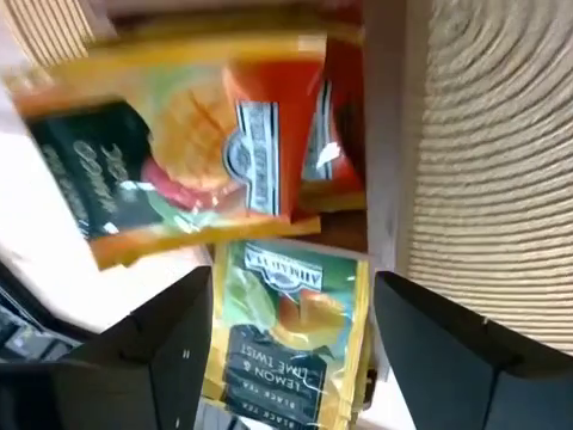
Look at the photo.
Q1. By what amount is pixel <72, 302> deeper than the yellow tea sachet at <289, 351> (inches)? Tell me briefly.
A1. 11.0 in, approximately.

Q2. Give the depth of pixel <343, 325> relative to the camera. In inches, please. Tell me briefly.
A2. It's 5.6 in away.

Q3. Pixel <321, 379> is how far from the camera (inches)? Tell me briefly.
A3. 5.9 in, roughly.

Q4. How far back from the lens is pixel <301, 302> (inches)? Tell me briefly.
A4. Its depth is about 5.7 in.

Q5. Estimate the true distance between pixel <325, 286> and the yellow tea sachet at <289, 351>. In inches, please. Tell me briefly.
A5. Somewhere around 1.3 in.

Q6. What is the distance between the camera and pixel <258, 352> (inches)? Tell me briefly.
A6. 6.1 in, roughly.

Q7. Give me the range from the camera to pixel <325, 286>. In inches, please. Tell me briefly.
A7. Roughly 5.5 in from the viewpoint.

